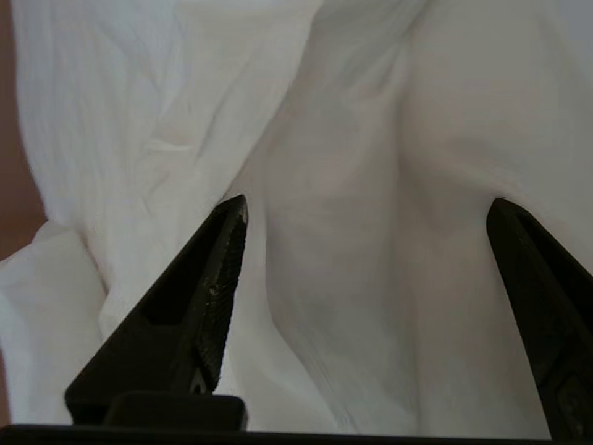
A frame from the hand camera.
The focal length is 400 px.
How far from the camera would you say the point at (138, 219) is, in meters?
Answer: 0.534 meters.
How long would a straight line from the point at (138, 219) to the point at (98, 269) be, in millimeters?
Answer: 257 millimeters.
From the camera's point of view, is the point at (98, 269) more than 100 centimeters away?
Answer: No.
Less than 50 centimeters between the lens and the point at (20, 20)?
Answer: No.
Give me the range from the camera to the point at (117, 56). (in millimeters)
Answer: 527 millimeters.
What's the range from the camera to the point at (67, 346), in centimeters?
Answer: 62.2 centimeters.
